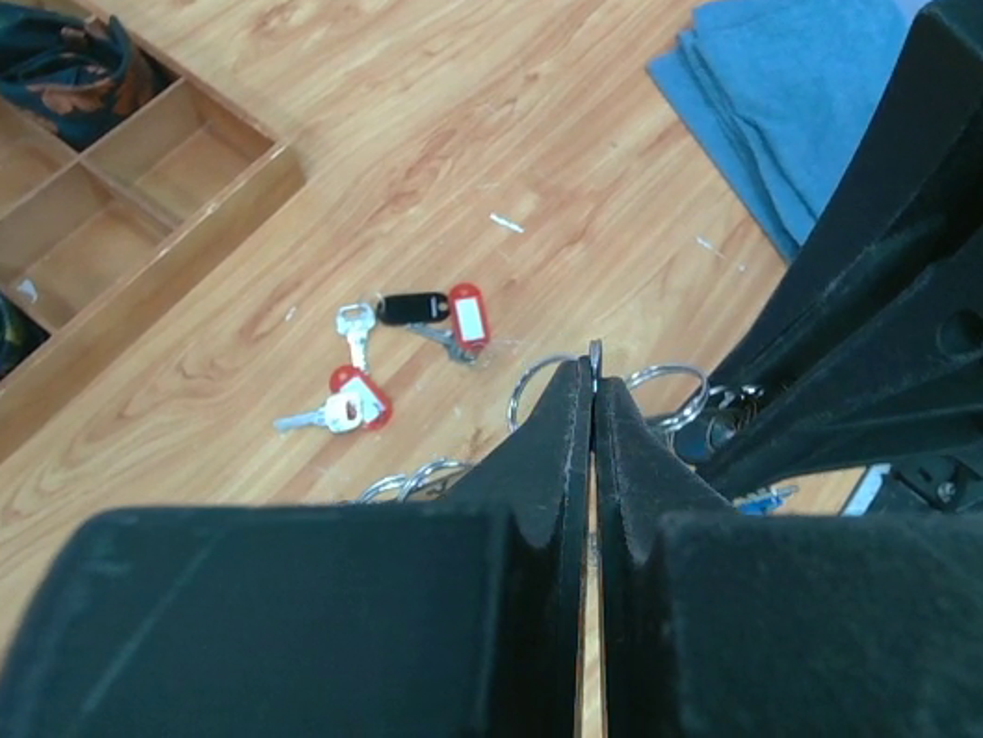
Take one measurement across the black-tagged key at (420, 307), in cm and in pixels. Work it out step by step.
True span ≈ 4.6 cm
Opposite edges: (376, 311), (448, 306)
Span in the image = sqrt((448 - 376)^2 + (311 - 306)^2) = 72 px
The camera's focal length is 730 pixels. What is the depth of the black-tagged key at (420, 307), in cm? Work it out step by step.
Depth = focal length * true span / span in the image = 730 * 4.6 / 72 = 46.6 cm
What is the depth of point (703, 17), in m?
0.593
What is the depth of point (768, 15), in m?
0.599
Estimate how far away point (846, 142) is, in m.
0.561
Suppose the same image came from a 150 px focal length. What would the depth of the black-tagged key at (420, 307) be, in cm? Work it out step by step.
Depth = focal length * true span / span in the image = 150 * 4.6 / 72 = 9.6 cm
